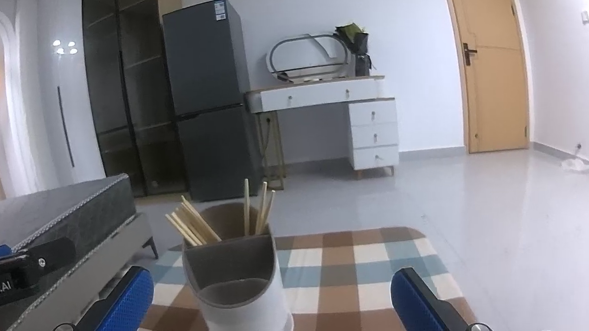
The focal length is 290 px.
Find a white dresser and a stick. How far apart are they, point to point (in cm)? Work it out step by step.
White dresser: pixel (373, 137), depth: about 186.0 cm
Stick: pixel (182, 229), depth: about 33.4 cm
Gap in the image plane: about 88.0 cm
Depth gap = 186.0 - 33.4 = 152.6 cm
Distance = sqrt(gap in the image plane^2 + depth gap^2) = sqrt(88.0^2 + 152.6^2) = 176.2 cm
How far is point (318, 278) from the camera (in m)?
0.467
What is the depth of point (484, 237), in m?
1.003
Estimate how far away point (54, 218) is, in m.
0.735
